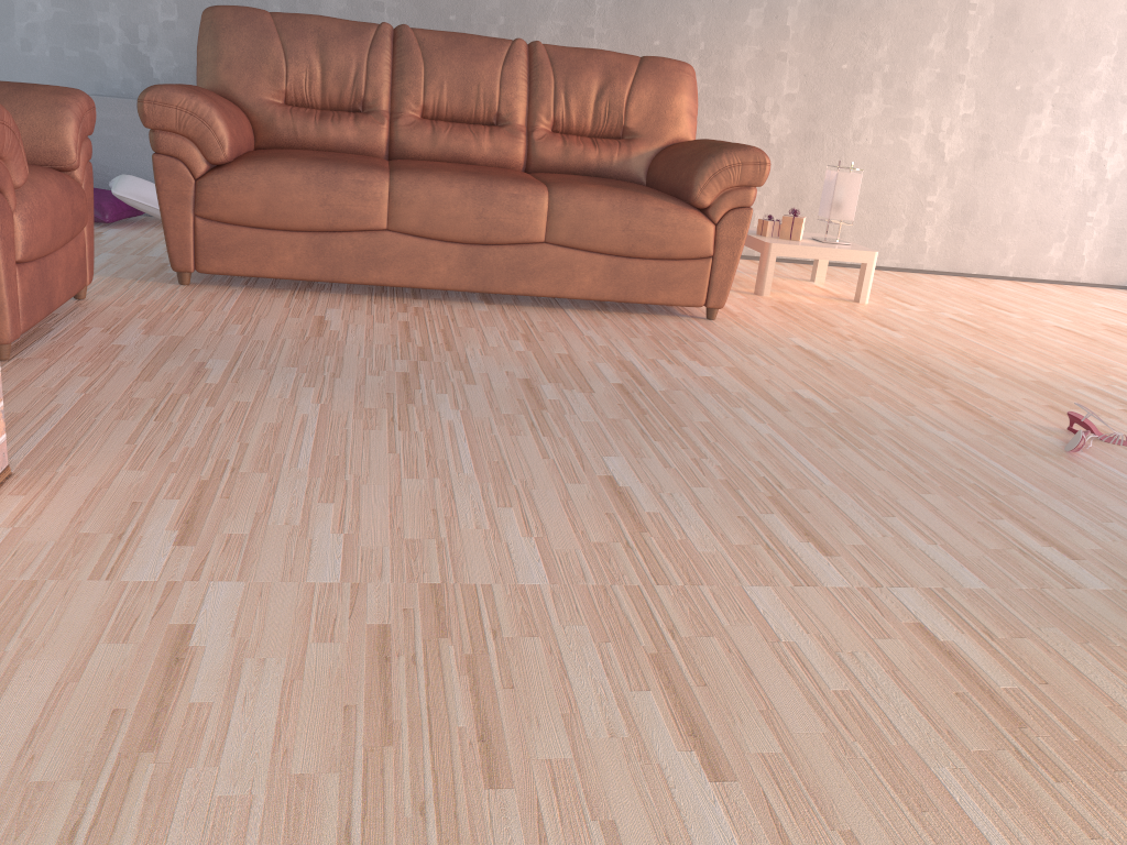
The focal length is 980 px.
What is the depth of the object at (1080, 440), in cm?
260.4
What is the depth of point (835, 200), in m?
4.48
